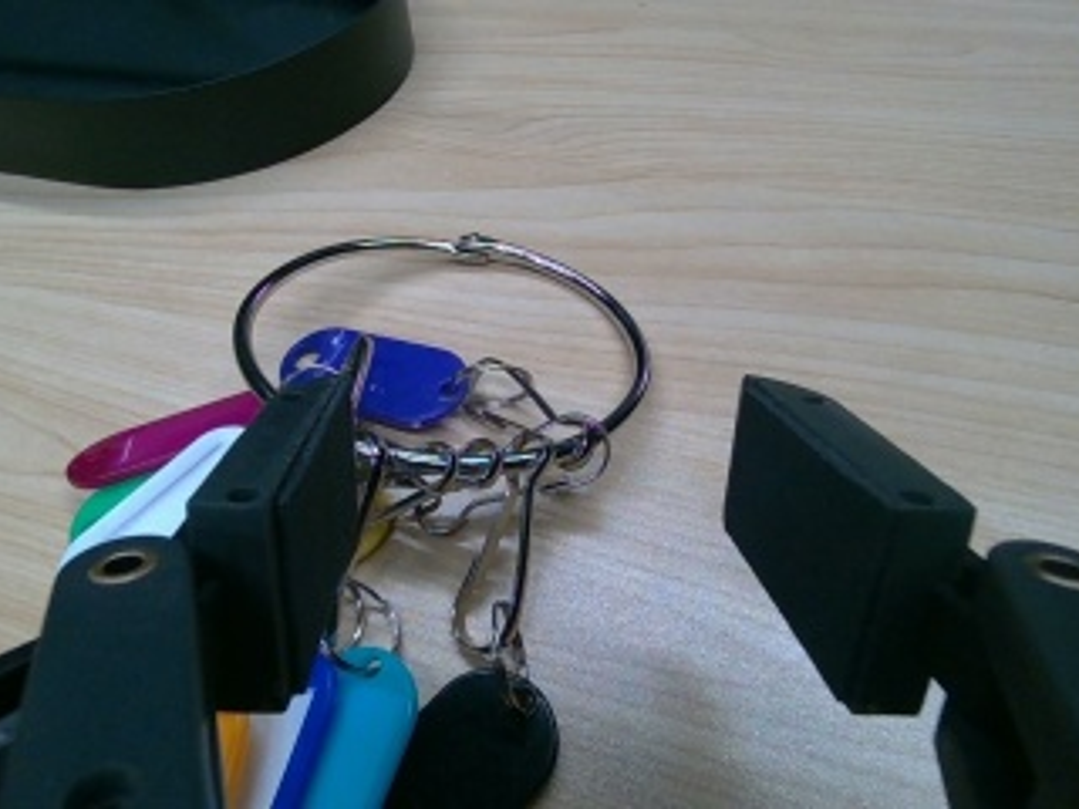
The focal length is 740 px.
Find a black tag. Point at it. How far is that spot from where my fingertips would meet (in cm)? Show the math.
Where the fingertips would meet: pixel (542, 446), depth ≈ 11.2 cm
Black tag: pixel (497, 746), depth ≈ 11.1 cm
Ahead = object depth - fingertip depth = 11.1 - 11.2 = -0.1 cm
Right of the fingertips ≈ -0.7 cm
Down from the fingertips ≈ 4.6 cm
Straight-line distance = √(ahead² + right² + down²) = √((-0.1)² + (-0.7)² + 4.6²) = 4.7 cm
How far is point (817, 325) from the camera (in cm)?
16.9
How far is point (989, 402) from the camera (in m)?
0.15
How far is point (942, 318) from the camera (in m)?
0.17
